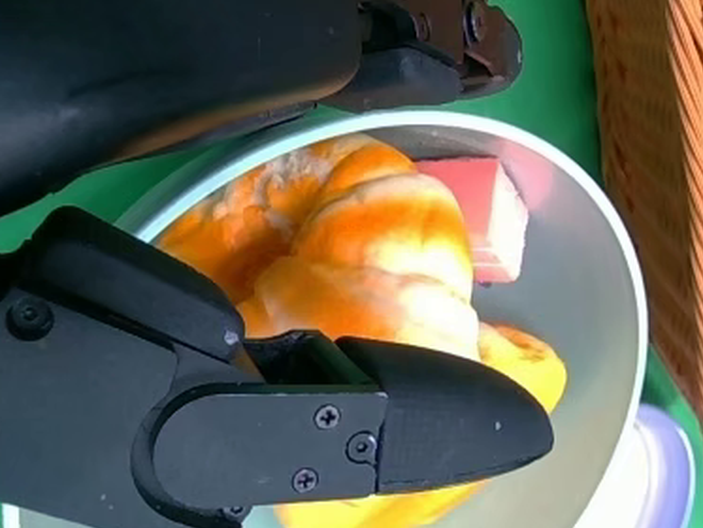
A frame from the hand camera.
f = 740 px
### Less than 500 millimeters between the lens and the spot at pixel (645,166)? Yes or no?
Yes

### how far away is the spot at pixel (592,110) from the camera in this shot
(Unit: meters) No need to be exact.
Close to 0.33 meters.

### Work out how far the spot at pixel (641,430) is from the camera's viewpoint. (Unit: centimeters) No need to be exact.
The spot at pixel (641,430) sits about 41 centimeters away.

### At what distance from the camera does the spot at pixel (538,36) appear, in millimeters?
It's roughly 306 millimeters from the lens.

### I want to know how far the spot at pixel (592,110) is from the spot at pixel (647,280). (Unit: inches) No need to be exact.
I get 3 inches.

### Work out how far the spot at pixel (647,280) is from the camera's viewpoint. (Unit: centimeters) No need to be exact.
Around 33 centimeters.

